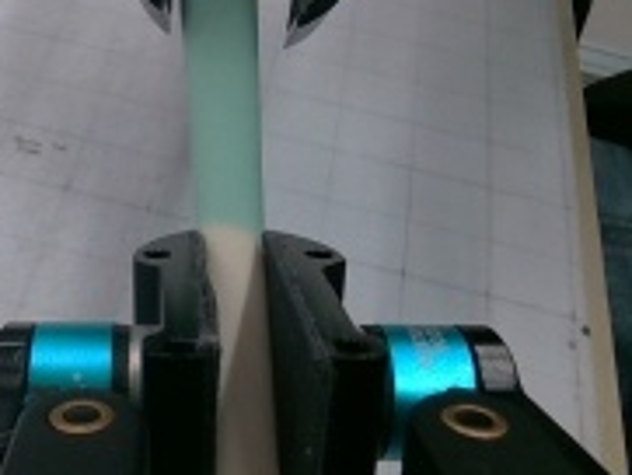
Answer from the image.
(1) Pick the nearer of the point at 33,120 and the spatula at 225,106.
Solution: the spatula at 225,106
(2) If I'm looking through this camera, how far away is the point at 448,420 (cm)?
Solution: 7 cm
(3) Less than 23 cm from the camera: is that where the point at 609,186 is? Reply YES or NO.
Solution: NO
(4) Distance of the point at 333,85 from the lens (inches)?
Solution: 10 in
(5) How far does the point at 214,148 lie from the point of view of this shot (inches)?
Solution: 4 in
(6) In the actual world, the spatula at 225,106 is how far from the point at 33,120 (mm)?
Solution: 131 mm
